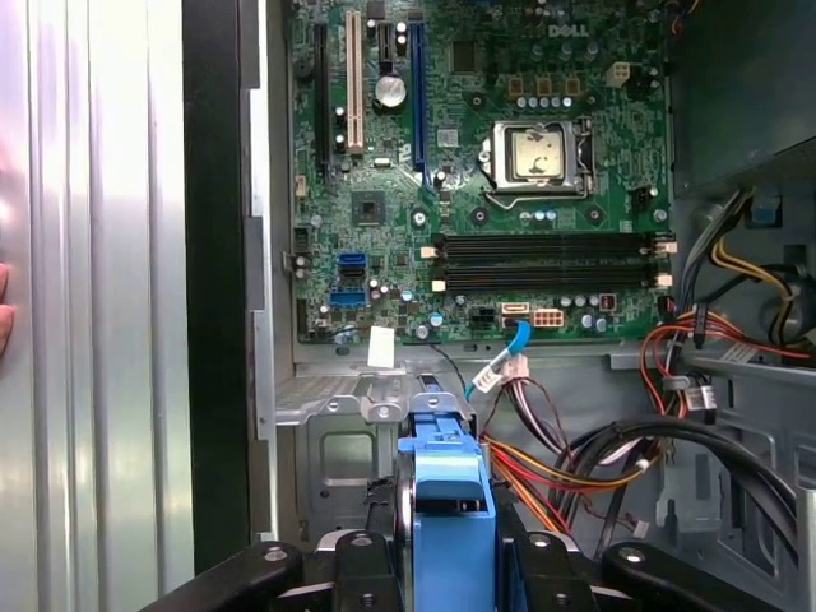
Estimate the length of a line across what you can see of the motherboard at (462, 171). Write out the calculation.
Actual span ~ 24.6 cm
Endpoints: (293, 171), (668, 171)
Span in the image = 668 - 293 = 375 px
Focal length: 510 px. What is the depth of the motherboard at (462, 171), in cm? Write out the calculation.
Depth = focal length * actual span / span in the image = 510 * 24.6 / 375 = 33.5 cm
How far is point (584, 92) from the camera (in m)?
0.329
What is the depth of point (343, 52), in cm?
32.3
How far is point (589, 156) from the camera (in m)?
0.327
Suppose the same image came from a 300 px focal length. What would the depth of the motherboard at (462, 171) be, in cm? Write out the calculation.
Depth = focal length * actual span / span in the image = 300 * 24.6 / 375 = 19.7 cm
